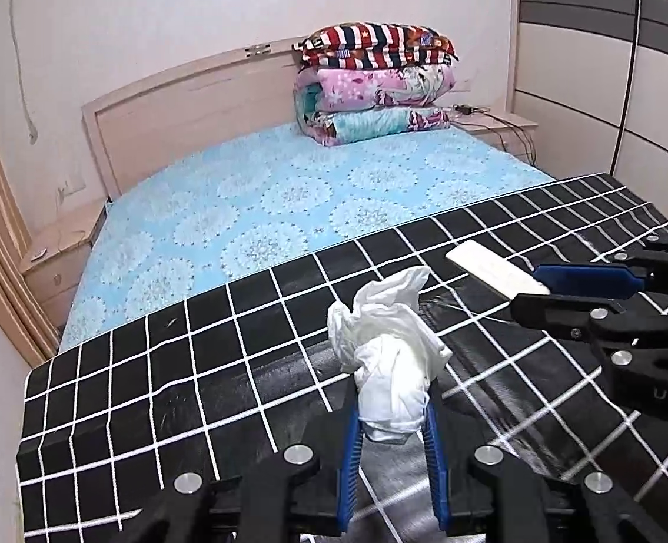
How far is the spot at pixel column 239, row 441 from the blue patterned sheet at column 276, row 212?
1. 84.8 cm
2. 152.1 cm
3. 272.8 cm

1.

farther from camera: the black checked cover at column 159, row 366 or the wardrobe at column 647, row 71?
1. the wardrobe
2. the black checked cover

1.

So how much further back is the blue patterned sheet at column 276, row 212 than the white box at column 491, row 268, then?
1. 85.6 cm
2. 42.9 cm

1.

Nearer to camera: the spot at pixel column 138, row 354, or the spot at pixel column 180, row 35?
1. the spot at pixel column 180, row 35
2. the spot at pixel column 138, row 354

2.

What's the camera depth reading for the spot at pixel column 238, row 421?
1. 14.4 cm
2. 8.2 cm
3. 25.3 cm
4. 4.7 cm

3.

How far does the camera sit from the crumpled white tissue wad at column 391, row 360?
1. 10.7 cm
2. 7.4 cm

1.

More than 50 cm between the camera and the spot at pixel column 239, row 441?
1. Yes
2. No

2.

